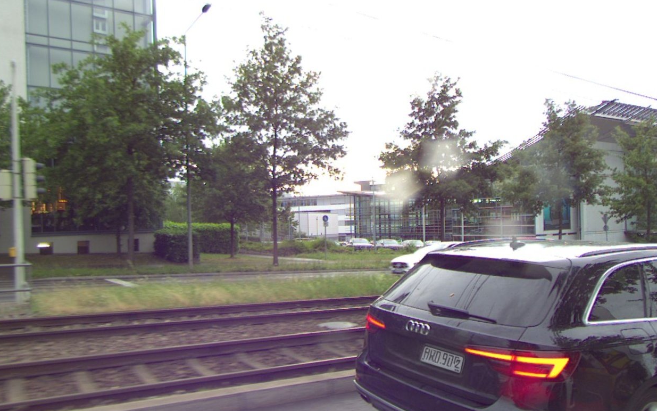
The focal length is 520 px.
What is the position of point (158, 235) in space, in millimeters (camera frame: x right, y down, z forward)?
(-10797, 1802, 32556)

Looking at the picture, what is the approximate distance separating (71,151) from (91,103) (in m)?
2.04

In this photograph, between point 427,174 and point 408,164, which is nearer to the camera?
point 427,174

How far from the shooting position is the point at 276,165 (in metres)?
27.9

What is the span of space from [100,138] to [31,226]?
1033cm

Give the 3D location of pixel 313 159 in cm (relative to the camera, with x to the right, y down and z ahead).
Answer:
(-85, -231, 2792)

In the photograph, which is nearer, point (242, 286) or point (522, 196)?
point (242, 286)

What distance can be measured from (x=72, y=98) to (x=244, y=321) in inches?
608

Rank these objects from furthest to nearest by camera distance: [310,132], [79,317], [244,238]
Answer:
1. [244,238]
2. [310,132]
3. [79,317]

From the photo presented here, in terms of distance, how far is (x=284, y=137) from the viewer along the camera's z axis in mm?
29798

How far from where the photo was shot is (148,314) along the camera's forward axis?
31.3ft

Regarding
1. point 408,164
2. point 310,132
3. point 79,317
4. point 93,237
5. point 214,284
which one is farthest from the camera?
point 408,164

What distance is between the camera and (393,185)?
3352 cm

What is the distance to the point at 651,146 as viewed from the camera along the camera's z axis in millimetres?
47168

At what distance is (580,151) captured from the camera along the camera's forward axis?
40418mm

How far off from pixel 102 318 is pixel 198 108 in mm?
13887

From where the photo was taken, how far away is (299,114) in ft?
80.9

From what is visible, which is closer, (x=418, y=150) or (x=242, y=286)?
(x=242, y=286)

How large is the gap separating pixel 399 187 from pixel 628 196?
82.1 feet

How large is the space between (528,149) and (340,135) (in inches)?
798

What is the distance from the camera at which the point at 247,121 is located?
25048 mm

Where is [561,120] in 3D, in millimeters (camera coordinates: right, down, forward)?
(17443, -6117, 40881)

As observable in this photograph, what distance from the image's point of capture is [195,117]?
22151mm
